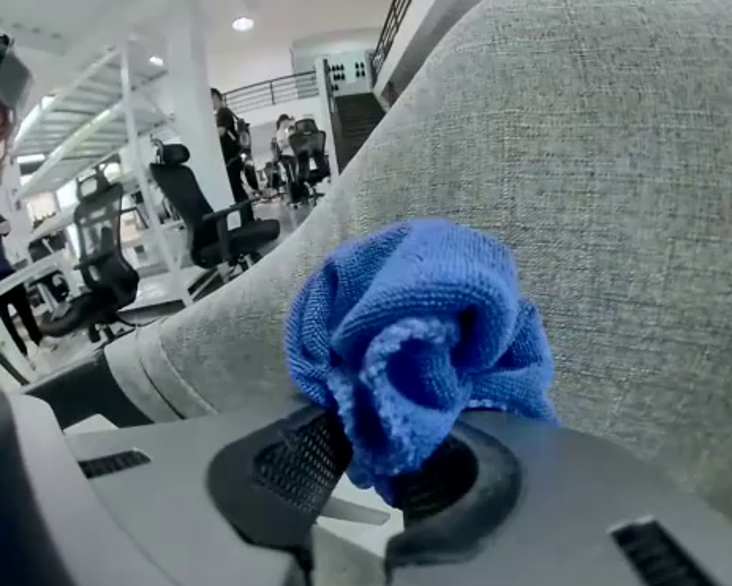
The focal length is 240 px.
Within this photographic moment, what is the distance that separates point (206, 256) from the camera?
4.282 ft

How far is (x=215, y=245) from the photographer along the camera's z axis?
131.8cm

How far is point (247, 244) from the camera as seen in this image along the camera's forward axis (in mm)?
1393

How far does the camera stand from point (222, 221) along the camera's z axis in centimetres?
116.7

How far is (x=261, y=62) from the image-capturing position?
16.718 feet

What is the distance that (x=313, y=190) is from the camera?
3600 millimetres

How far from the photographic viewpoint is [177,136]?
137.3 centimetres

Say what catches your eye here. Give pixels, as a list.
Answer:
- blue cloth (413, 335)

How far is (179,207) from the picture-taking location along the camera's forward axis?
3.850ft
